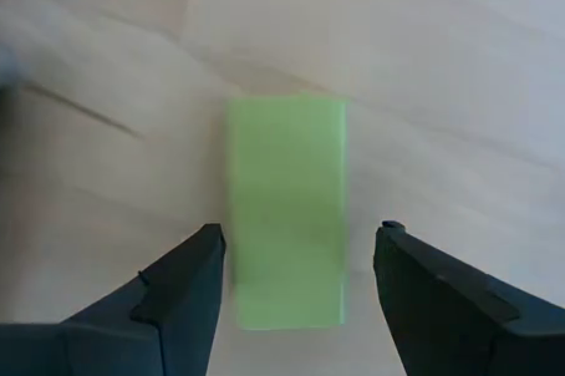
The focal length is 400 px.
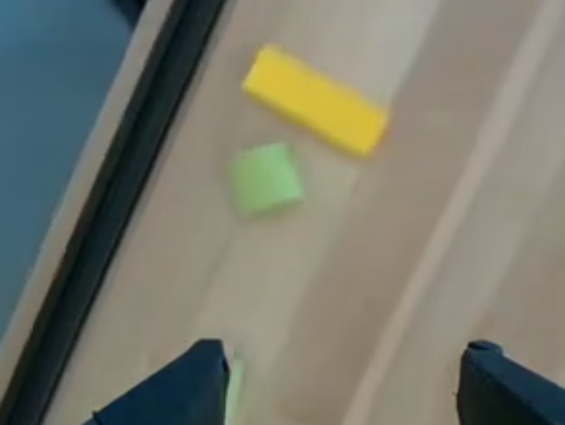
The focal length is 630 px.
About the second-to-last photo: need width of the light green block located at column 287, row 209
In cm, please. 2.9 cm
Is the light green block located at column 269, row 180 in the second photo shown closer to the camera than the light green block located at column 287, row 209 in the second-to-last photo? no
